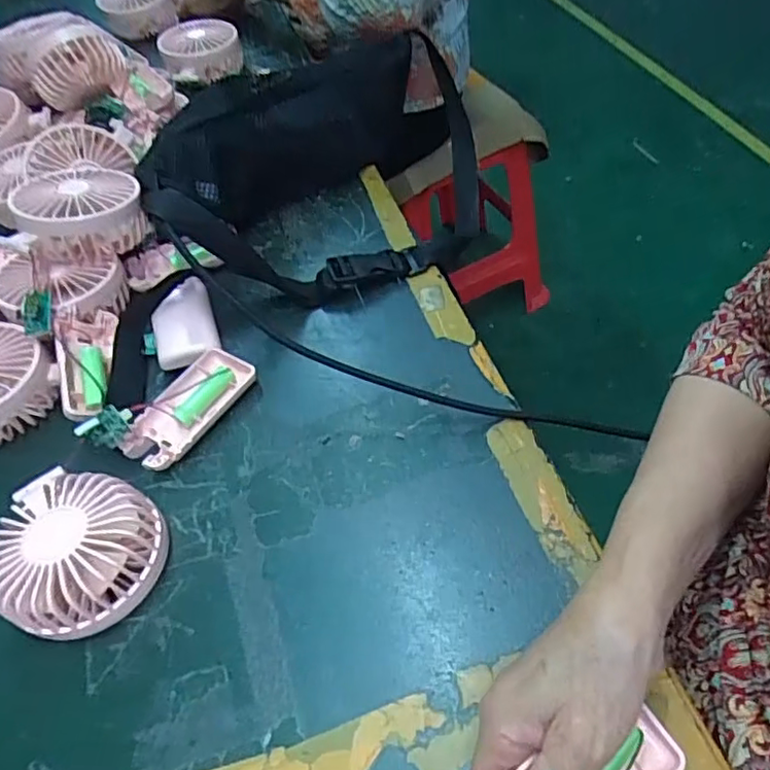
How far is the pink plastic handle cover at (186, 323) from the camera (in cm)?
46.7
